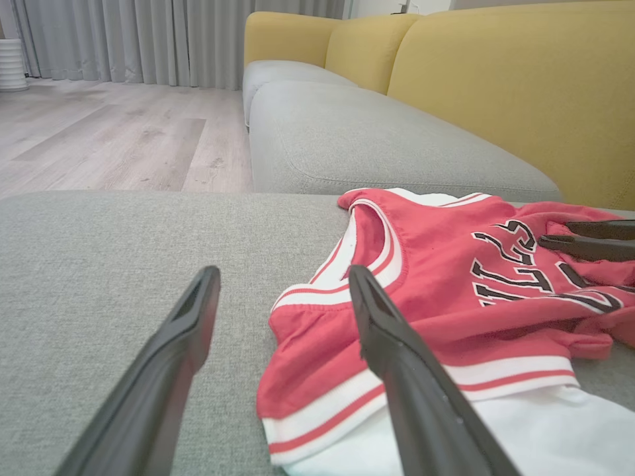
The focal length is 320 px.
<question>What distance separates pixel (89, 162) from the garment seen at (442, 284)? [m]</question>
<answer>About 1.529 meters</answer>
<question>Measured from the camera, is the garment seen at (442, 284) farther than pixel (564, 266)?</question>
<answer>No</answer>
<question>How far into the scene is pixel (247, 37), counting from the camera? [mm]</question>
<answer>About 2461 millimeters</answer>
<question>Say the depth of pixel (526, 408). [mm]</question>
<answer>About 149 millimeters</answer>
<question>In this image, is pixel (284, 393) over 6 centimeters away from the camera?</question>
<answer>Yes</answer>
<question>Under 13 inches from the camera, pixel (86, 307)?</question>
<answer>Yes</answer>
